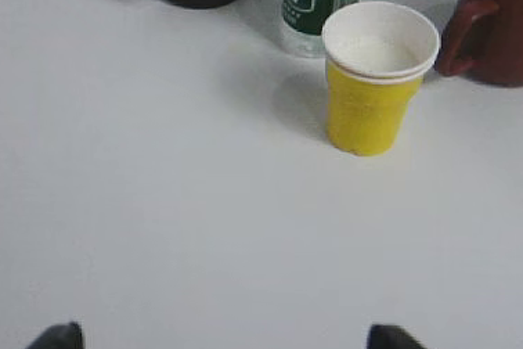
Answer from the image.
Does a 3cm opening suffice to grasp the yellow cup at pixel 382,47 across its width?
nope
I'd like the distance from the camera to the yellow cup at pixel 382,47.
45cm
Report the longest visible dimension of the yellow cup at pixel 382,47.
10cm
